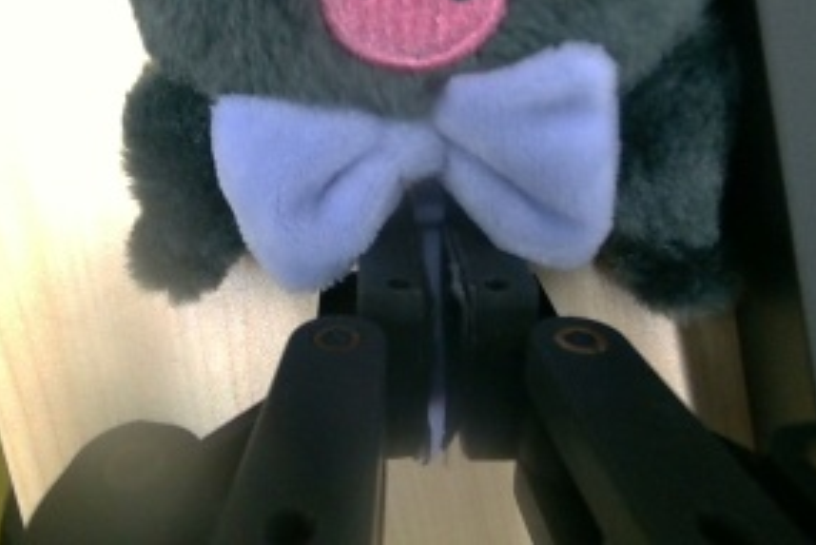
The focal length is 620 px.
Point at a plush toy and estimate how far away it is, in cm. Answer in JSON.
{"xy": [423, 21], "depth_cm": 8.0}
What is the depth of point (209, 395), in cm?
12.4
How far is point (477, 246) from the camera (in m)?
0.084
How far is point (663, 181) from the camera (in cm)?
9.6
